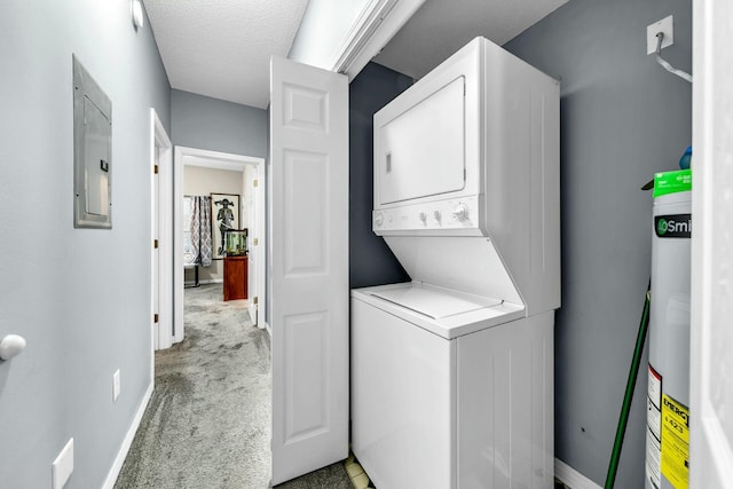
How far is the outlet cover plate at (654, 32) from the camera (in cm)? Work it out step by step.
Edges: (671, 15), (648, 54)
True span ≈ 18.0 cm
Span in pixels = √((671 - 648)² + (54 - 15)²) = 45 px
Focal length ≈ 320 px
Depth = focal length × true span / span in pixels = 320 × 18.0 / 45 = 128.0 cm
